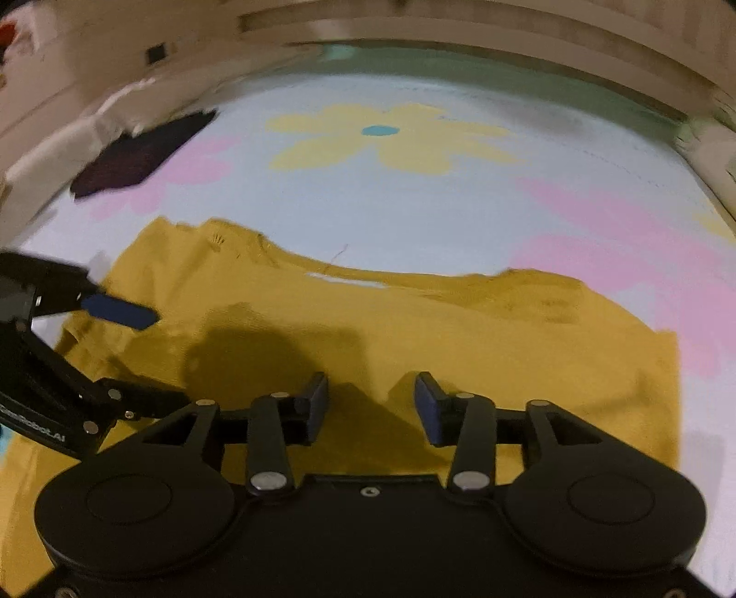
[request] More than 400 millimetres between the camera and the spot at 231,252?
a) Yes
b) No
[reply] b)
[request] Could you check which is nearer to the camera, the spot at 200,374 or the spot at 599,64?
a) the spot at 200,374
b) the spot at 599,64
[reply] a)
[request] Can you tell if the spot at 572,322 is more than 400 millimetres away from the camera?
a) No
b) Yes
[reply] a)
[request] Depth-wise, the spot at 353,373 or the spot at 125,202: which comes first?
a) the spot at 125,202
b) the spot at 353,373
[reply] b)
